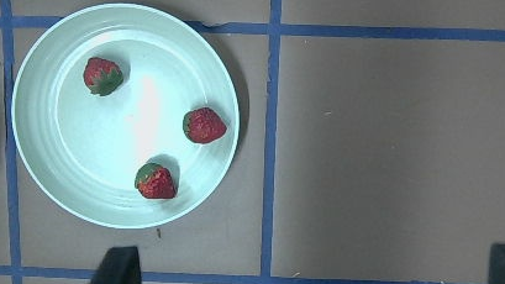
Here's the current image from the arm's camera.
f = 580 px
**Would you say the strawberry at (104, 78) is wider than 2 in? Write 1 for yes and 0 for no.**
0

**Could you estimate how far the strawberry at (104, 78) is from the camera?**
19.1 in.

